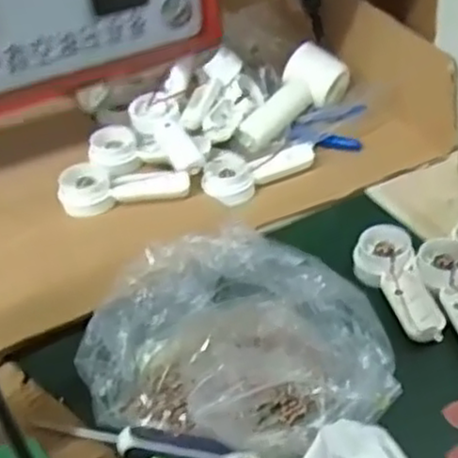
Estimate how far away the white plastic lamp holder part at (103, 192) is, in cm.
62.6
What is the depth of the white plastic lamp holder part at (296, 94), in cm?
73.1
